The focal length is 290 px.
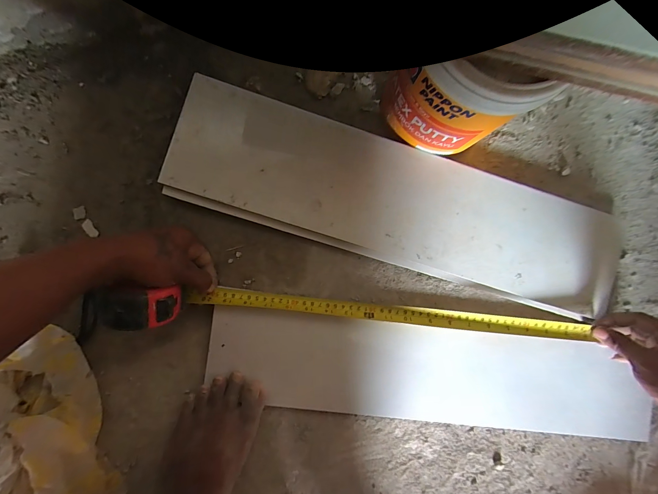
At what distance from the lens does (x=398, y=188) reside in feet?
1.20

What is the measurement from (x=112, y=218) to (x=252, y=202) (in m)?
0.18

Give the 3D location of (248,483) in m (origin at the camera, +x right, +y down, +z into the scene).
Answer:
(-0.103, 0.301, 0.371)

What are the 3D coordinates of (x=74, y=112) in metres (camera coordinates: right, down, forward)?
(-0.330, -0.175, 0.377)

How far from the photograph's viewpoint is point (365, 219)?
0.37m

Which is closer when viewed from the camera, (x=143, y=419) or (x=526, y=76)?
(x=526, y=76)

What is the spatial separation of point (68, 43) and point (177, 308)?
14.56 inches

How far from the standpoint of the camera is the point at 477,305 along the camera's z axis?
405 mm

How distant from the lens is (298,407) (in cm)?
37.8

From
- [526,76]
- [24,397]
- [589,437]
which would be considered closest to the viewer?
[526,76]

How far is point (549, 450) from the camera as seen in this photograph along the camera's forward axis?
15.97 inches

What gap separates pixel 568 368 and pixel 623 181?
28.2 centimetres

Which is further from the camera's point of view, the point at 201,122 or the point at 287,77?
the point at 287,77

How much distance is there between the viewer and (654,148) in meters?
0.43

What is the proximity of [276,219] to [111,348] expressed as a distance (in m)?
0.26

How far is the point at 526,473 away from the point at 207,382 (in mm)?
449

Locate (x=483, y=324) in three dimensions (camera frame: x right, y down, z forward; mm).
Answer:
(199, 101, 376)

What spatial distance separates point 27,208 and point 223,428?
371 millimetres

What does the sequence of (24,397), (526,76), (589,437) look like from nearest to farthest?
(526,76) < (24,397) < (589,437)

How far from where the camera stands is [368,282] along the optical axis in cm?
39.1

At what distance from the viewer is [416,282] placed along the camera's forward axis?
397 mm

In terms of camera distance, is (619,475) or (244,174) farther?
(619,475)

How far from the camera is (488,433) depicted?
0.40 meters
